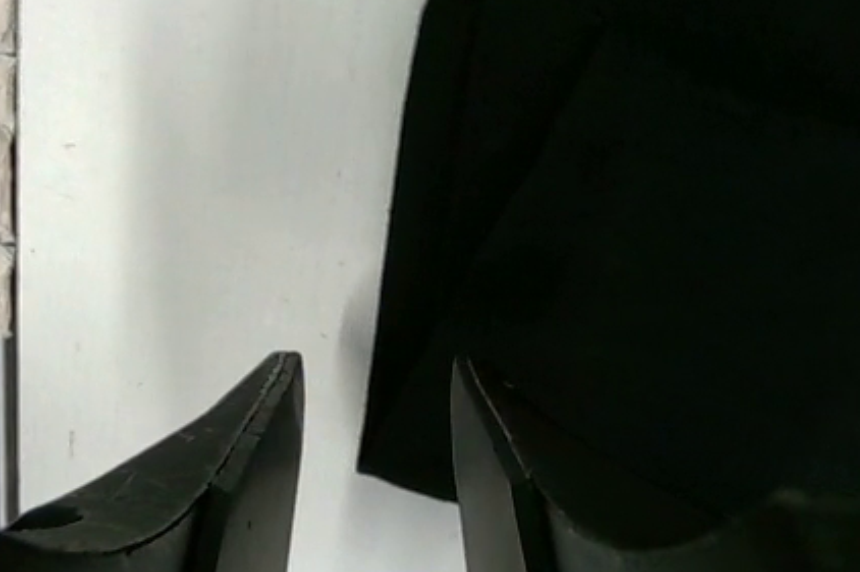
Moving forward 0.04 m along where it's aimed, does the hand stay short of the black shirt @ 748,78?
Answer:
No
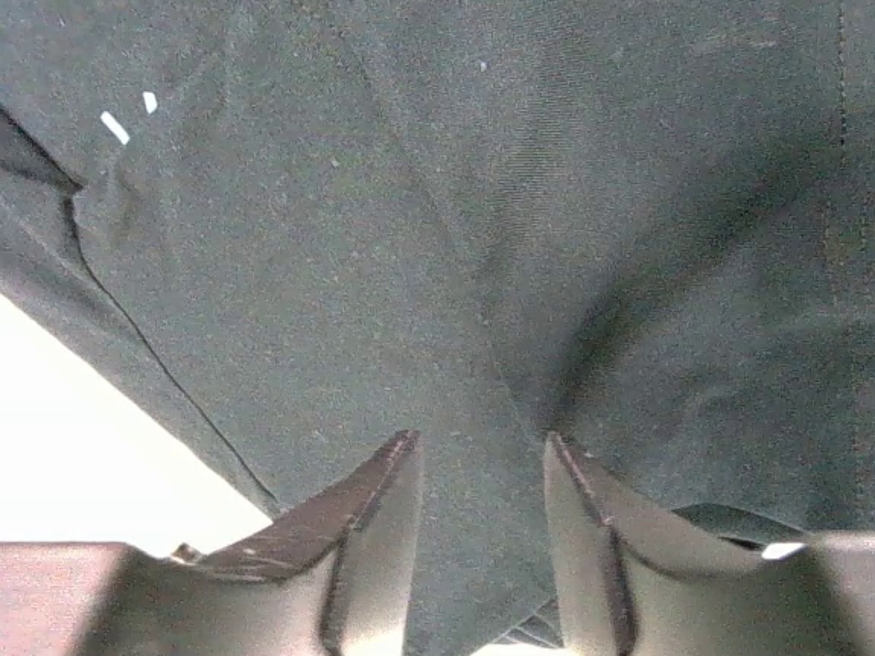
Moving forward 0.06 m along where it's aimed, does the hand stay short of the black t-shirt @ 609,227?
Answer:
No
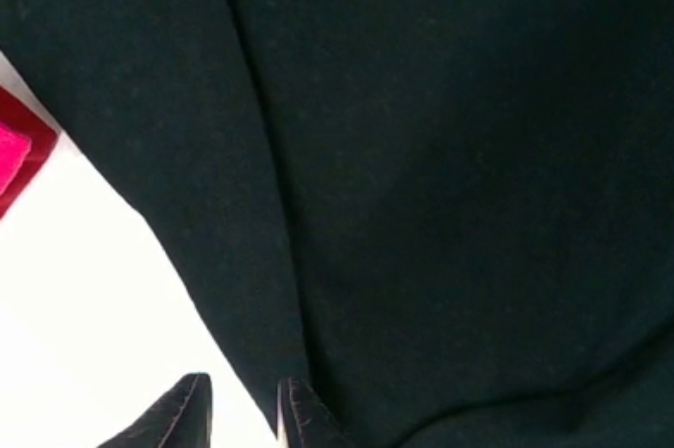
Moving forward 0.2 m along where it's aimed, does the hand stay short of the black shirt @ 500,147?
Answer:
No
